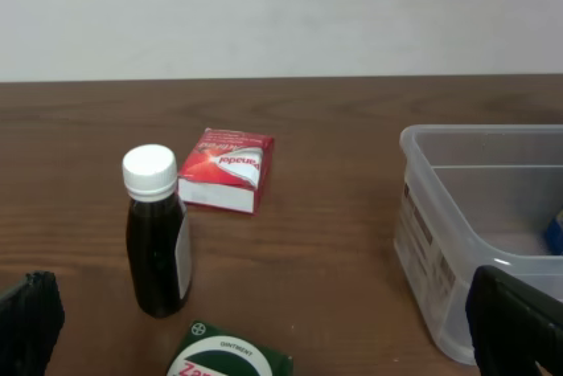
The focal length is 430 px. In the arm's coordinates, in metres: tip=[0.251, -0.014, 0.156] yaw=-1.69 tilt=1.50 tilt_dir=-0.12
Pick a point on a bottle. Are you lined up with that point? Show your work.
Bottle: at (159, 224)
Spot straight below the gripper: below the picture
Error right in the picture ~ -0.051 m
Error up in the picture ~ 0.125 m
Picture right, in the arm's axes = (cos(yaw), sin(yaw)) = (cos(-1.69), sin(-1.69)) = (-0.119, -0.993)
Picture up, in the arm's axes = (-sin(yaw), cos(yaw)) = (0.993, -0.119)
Move = error right * picture right + error up * picture up = -0.051 * (-0.119, -0.993) + 0.125 * (0.993, -0.119) = (0.130, 0.036) m
Goal = tip + move = (0.251, -0.014) + (0.130, 0.036) = (0.381, 0.022) m
Length of the move = sqrt(0.130**2 + 0.036**2) = 0.135 m
Lined up (within 0.02 m)? 0.135 >= 0.02, so no
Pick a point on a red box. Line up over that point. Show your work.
Red box: at (222, 172)
Spot straight below the gripper: below the picture
Error right in the picture ~ -0.022 m
Error up in the picture ~ 0.236 m
Picture right, in the arm's axes = (cos(yaw), sin(yaw)) = (cos(-1.69), sin(-1.69)) = (-0.119, -0.993)
Picture up, in the arm's axes = (-sin(yaw), cos(yaw)) = (0.993, -0.119)
Move = error right * picture right + error up * picture up = -0.022 * (-0.119, -0.993) + 0.236 * (0.993, -0.119) = (0.237, -0.006) m
Goal = tip + move = (0.251, -0.014) + (0.237, -0.006) = (0.488, -0.020) m
Length of the move = sqrt(0.237**2 + (-0.006)**2) = 0.237 m
Already lined up (within 0.02 m)? 0.237 >= 0.02, so no
